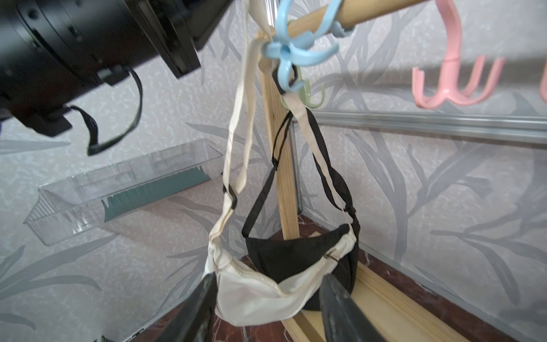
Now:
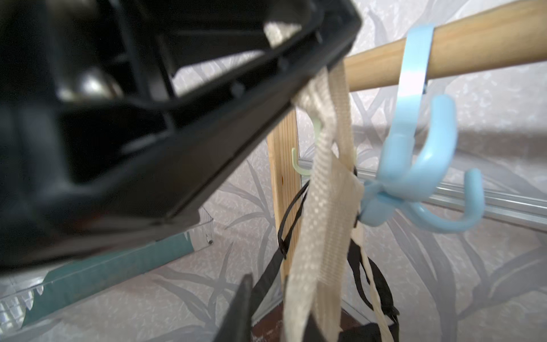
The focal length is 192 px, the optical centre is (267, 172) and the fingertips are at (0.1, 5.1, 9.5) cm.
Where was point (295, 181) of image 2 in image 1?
[282, 113]
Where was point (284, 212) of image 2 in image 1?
[275, 135]
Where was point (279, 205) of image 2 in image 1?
[272, 133]
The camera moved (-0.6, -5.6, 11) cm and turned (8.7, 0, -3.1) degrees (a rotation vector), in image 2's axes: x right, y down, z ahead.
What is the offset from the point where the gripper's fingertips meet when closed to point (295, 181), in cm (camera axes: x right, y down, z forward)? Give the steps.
Same point in image 1: (282, 113)
Lens distortion: small, but non-square pixels can throw off triangulation
Estimated depth ≈ 30.9 cm
Right of the camera = (x − centre x) × depth ÷ focal length = (295 − 267) × 30.9 ÷ 192 = 4.5 cm
Down from the camera = (y − centre y) × depth ÷ focal length = (181 − 172) × 30.9 ÷ 192 = 1.4 cm
From the fingertips = (right, down, depth) − fingertips = (4.5, 1.4, 30.9) − (0.1, 5.1, 9.5) = (4.4, -3.7, 21.4) cm
Between the fingers? no
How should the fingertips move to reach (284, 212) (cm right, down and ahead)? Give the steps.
Same point in image 1: (275, 135)
Lens distortion: small, but non-square pixels can throw off triangulation
Estimated depth ≈ 30.6 cm
Right of the camera ≈ 2.8 cm
Down from the camera ≈ 5.9 cm
From the fingertips = (right, down, depth) − fingertips = (2.8, 5.9, 30.6) − (0.1, 5.1, 9.5) = (2.7, 0.8, 21.1) cm
Between the fingers? no
